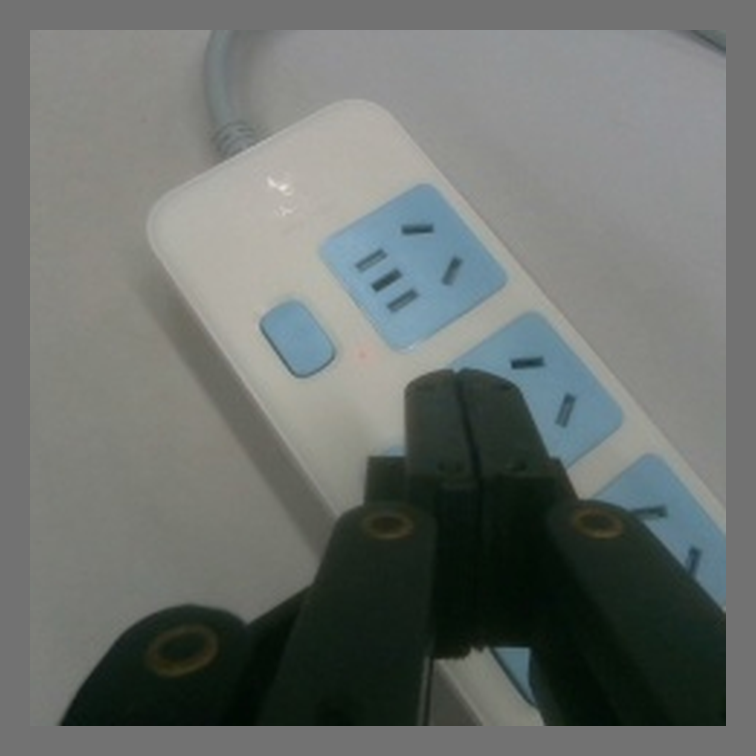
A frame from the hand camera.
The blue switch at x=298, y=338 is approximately 11 mm in width.
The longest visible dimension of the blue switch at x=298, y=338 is 18 mm.
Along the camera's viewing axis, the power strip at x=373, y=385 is 140 mm out.
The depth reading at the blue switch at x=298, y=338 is 141 mm.
